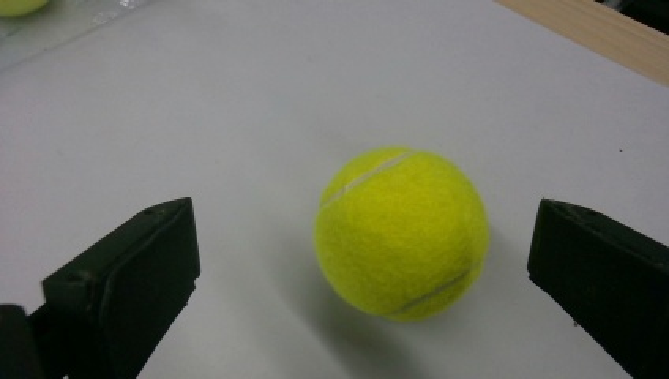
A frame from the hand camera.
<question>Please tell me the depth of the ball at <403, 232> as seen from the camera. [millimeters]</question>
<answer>around 106 millimeters</answer>
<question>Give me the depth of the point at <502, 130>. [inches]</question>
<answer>around 8.0 inches</answer>
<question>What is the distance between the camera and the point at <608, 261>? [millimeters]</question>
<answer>around 69 millimeters</answer>
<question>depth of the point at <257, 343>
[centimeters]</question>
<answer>around 14.9 centimeters</answer>
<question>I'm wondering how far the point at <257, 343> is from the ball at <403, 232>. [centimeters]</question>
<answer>around 8.8 centimeters</answer>
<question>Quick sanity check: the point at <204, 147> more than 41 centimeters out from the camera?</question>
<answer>no</answer>
